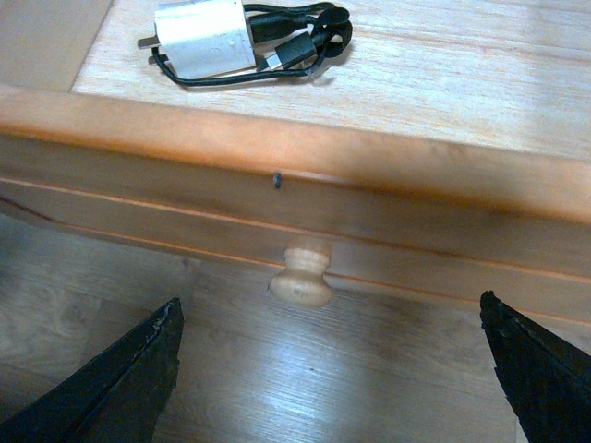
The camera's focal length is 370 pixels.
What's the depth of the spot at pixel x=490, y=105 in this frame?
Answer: About 205 mm.
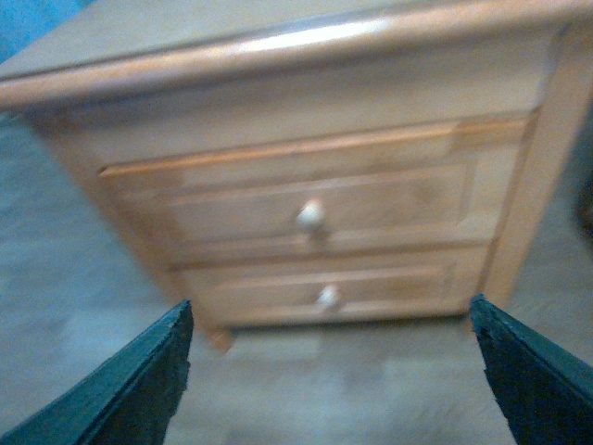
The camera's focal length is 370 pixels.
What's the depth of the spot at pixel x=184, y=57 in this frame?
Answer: About 258 mm.
